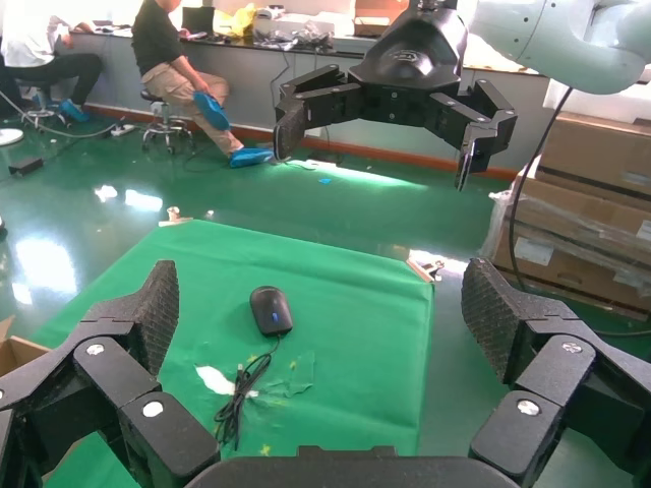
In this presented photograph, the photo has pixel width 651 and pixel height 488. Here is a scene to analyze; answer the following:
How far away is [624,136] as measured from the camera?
5.459 ft

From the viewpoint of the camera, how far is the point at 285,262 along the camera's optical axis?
2.959 feet

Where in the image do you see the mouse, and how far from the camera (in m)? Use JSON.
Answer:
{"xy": [272, 310], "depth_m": 0.742}

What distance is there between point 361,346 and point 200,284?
12.73 inches

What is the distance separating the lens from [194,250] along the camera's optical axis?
912 mm

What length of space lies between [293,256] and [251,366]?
1.002 ft

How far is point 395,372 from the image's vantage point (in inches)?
26.79

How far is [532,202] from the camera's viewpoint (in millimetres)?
1893

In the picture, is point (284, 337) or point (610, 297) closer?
point (284, 337)

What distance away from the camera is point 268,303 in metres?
0.751

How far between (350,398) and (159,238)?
55.2cm

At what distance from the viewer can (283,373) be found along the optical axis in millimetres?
660

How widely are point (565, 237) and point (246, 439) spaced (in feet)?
5.718

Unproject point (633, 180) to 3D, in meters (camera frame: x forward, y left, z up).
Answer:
(1.716, -1.136, 0.236)

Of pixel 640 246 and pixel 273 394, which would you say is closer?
pixel 273 394

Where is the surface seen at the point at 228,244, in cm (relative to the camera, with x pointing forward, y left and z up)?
(94.0, 21.0, -0.1)

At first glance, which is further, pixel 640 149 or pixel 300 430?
pixel 640 149

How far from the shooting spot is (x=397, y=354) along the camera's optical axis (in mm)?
712
